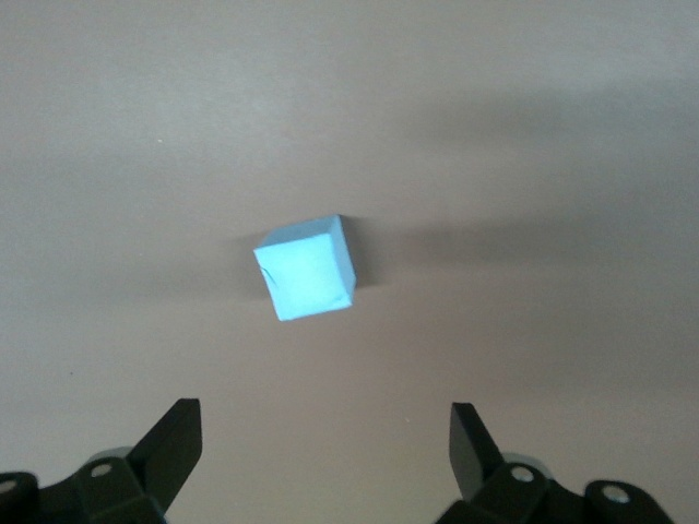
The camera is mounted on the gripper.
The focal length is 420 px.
jaw alignment to the small light sky-blue matte cube: Left by 26 mm / up by 52 mm
